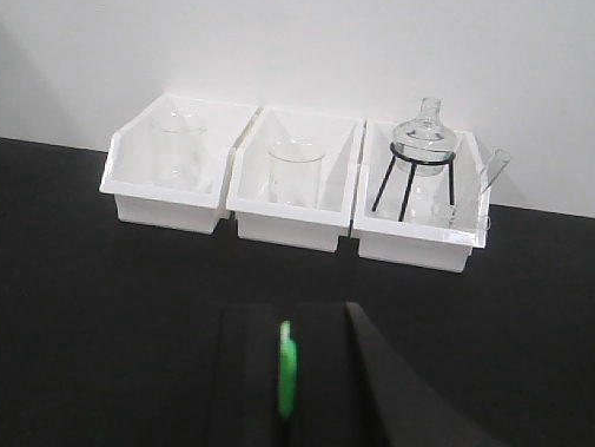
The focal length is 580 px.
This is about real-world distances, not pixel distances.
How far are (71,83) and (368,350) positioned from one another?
92.7 centimetres

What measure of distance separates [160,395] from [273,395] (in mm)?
465

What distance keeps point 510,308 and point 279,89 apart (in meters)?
0.444

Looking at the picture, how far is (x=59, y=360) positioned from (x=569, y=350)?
1.669ft

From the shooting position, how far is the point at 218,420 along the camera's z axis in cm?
8.3

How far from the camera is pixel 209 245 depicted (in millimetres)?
735

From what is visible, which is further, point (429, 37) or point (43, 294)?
point (429, 37)

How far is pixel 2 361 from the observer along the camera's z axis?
1.774 feet

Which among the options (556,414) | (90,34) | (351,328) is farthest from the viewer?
(90,34)

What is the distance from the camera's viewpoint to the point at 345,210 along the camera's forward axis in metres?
0.703

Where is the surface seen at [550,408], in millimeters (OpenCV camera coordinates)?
(230, 168, 553)

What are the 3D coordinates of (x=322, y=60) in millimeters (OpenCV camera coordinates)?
(36, -237, 842)

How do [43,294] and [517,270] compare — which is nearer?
[43,294]

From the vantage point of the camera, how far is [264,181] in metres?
0.759

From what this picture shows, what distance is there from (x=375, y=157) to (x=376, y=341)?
72.6cm

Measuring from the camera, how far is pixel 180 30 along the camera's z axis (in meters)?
0.848

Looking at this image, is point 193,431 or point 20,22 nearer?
point 193,431

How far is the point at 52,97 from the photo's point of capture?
0.929m

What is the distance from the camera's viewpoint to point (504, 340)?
2.074 ft

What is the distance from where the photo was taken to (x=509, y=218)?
0.876 metres

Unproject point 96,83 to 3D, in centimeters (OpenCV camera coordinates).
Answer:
(-31.7, -22.1, 90.7)

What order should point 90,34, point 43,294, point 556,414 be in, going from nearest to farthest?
point 556,414, point 43,294, point 90,34

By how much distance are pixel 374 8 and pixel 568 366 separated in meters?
0.506
